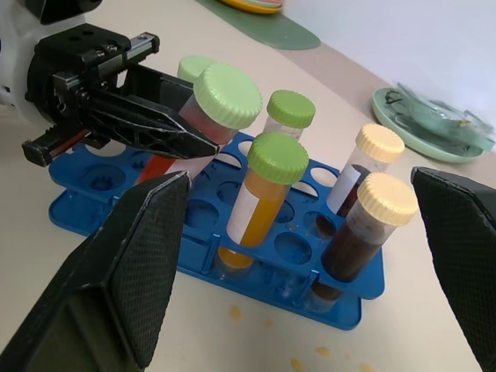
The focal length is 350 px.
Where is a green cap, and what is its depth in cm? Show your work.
Location: (278, 158)
Opposite edges: (252, 146), (306, 170)
Span in pixels = √((306 - 252)² + (170 - 146)²) = 59 px
Real span ≈ 3.3 cm
Depth = focal length · real span / span in pixels = 350 · 3.3 / 59 = 19.6 cm
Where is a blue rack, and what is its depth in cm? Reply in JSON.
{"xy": [280, 277], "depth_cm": 24.8}
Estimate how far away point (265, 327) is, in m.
0.236
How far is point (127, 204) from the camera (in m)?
0.072
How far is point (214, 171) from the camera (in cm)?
28.0
